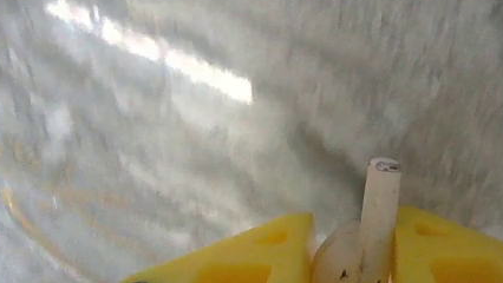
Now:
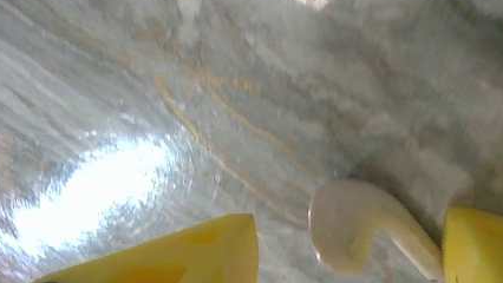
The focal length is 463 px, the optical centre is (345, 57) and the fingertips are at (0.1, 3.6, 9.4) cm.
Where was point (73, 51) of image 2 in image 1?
out of view
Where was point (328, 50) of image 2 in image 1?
[200, 172]
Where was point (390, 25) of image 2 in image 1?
[256, 154]
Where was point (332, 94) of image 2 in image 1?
[201, 208]
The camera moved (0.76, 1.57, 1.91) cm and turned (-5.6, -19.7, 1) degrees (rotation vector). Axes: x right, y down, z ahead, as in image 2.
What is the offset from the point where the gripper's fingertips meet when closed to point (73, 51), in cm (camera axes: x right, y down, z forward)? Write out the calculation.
Same point in image 1: out of view, so can't triangulate
Depth by eye ≈ 11.7 cm
Right of the camera = (x − centre x) × depth / focal length = (73 − 345) × 11.7 / 463 = -6.9 cm
Down from the camera = (y − centre y) × depth / focal length = (51 − 57) × 11.7 / 463 = -0.2 cm
From the fingertips = (right, down, depth) − fingertips = (-6.9, -0.2, 11.7) − (0.1, 3.6, 9.4) = (-7.0, -3.8, 2.3) cm
Between the fingers? no
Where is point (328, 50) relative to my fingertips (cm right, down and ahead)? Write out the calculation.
Same point in image 1: (200, 172)
Lens distortion: small
Corrected for the turn = (200, 172) rotated by (5.6, 19.7, -1) degrees = (366, 122)
Parallax in y = 122 − 50 = 72 px
Pixels from centre = 122 − 57 = 65 px
Depth = (focal length × move down − pixels from centre × move ahead) / parallax = (463 × 1.57 − 65 × 1.91) / 72 = (726.91 − 124.15) / 72 = 602.76 / 72 = 8.4 cm
Right of the camera = (x − centre x) × depth / focal length = (328 − 345) × 8.4 / 463 = -0.3 cm
Down from the camera = (y − centre y) × depth / focal length = (50 − 57) × 8.4 / 463 = -0.1 cm
From the fingertips = (right, down, depth) − fingertips = (-0.3, -0.1, 8.4) − (0.1, 3.6, 9.4) = (-0.4, -3.7, -1.0) cm
Between the fingers? no
